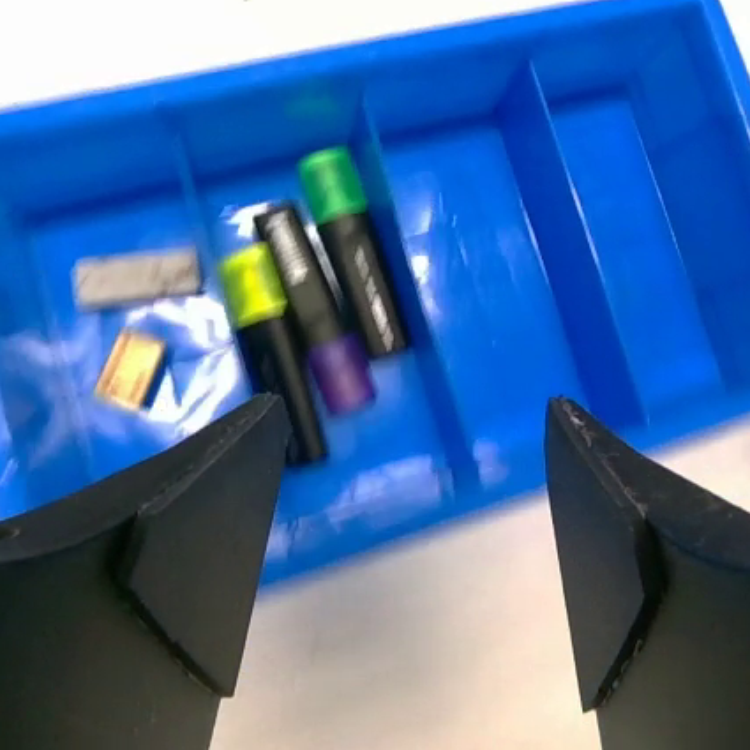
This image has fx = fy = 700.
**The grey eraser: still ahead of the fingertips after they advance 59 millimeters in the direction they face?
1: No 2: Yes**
2

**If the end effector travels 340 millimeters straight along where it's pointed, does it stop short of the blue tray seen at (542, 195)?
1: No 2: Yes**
1

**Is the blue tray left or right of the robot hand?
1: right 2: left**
1

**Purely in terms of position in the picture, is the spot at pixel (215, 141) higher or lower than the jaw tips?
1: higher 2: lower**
1

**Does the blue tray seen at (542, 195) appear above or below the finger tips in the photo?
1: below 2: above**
2

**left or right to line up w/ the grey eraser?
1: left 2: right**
1

